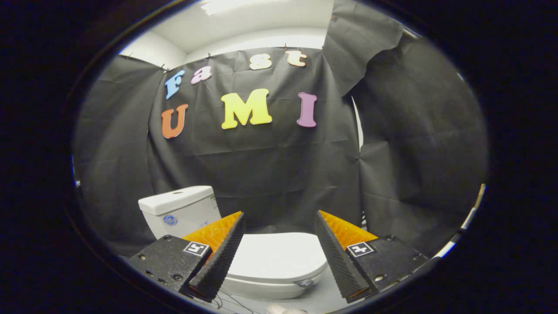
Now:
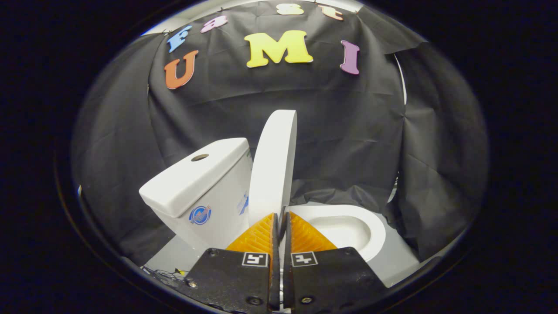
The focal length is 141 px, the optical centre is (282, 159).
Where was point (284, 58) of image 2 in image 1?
[249, 120]
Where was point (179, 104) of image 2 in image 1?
[172, 153]
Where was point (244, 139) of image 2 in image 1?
[210, 187]
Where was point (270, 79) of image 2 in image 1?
[240, 139]
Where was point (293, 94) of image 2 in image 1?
[257, 153]
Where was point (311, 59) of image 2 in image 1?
[270, 119]
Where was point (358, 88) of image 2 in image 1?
[316, 140]
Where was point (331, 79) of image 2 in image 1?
[290, 135]
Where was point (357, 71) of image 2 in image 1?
[314, 123]
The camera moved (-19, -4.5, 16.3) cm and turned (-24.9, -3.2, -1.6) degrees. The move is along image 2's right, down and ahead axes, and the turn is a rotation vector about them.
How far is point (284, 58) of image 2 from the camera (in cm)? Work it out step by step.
Match in image 1: (249, 120)
Lens distortion: too large to triangulate
Estimated depth: about 64.4 cm
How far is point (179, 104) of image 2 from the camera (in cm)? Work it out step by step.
Match in image 1: (172, 153)
Lens distortion: too large to triangulate
Estimated depth: about 77.7 cm
